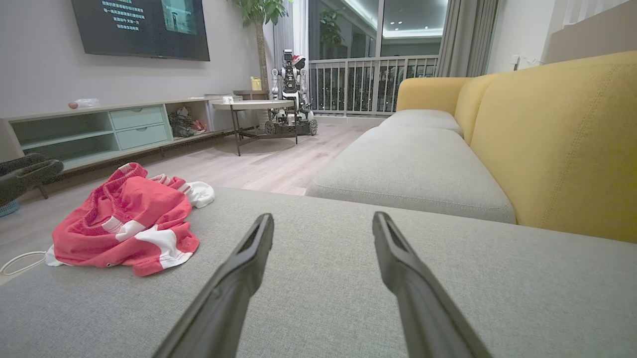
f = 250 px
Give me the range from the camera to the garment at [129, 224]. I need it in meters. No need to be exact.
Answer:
Estimated at 0.3 m.
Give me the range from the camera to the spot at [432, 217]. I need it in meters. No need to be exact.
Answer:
Estimated at 0.5 m.
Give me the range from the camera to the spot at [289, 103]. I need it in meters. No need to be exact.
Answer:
Estimated at 2.4 m.
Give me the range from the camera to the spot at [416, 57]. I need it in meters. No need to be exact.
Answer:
Estimated at 3.5 m.
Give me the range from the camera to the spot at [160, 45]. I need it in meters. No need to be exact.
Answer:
Estimated at 2.3 m.
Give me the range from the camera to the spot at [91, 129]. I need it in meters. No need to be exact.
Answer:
Estimated at 1.8 m.
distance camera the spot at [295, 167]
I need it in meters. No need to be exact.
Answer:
Somewhere near 2.0 m.
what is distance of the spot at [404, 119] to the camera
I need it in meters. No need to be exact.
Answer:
Looks like 1.9 m.
